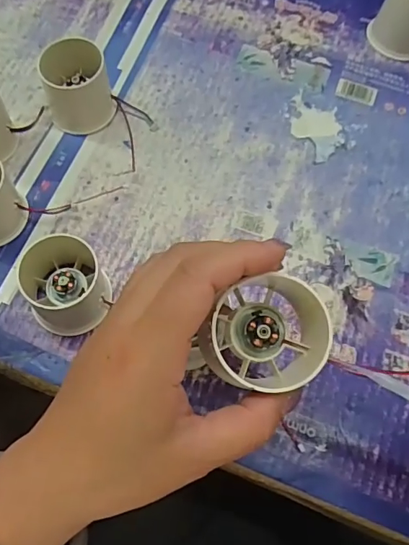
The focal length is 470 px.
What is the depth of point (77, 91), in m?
0.35
